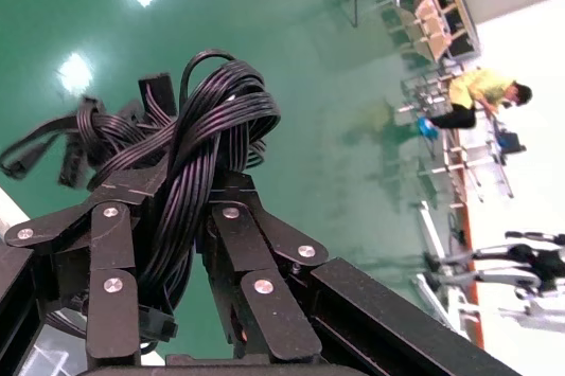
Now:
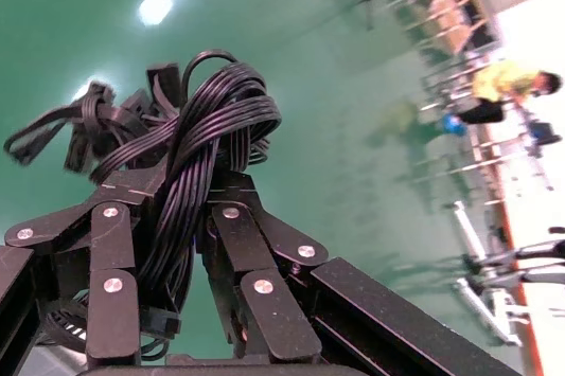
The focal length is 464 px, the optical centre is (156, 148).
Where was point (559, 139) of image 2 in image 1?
[523, 149]
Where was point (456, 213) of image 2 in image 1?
[421, 212]
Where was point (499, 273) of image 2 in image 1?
[456, 272]
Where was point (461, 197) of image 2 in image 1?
[427, 198]
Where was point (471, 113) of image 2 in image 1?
[444, 118]
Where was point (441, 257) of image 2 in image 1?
[403, 254]
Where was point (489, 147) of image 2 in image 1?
[458, 152]
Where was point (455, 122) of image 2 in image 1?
[428, 125]
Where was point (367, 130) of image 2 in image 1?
[344, 126]
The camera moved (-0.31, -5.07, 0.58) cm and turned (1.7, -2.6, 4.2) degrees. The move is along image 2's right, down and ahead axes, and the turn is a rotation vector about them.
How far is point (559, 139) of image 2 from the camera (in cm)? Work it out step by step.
Match in image 1: (523, 149)
Lens distortion: small
Corrected for the turn = (523, 149) rotated by (-1.7, 2.6, -4.2) degrees = (558, 134)
Parallax in y = 134 - 139 = -5 px, too small to triangulate
Estimated depth ≈ 518.3 cm
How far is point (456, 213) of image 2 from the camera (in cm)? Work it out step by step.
Match in image 1: (421, 212)
Lens distortion: small
Corrected for the turn = (421, 212) rotated by (-1.7, 2.6, -4.2) degrees = (455, 207)
Parallax in y = 207 - 213 = -6 px, too small to triangulate
Estimated depth ≈ 472.5 cm
